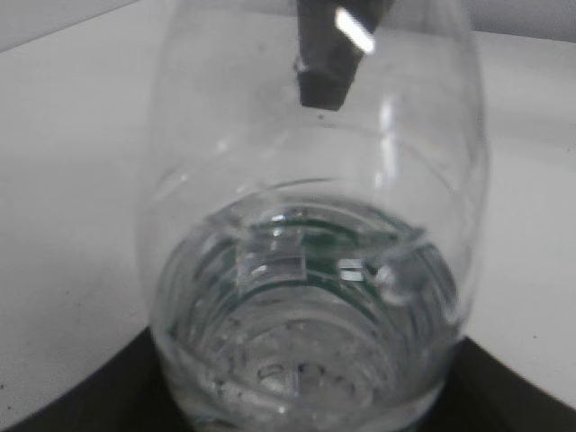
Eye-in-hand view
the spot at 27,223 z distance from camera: 21 cm.
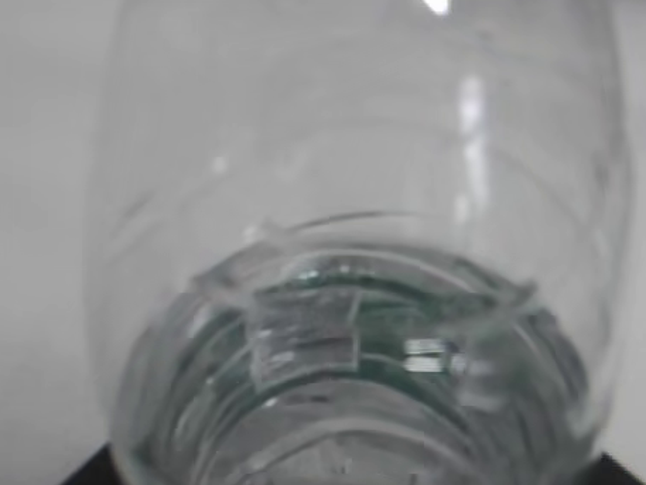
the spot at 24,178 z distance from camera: 26 cm.
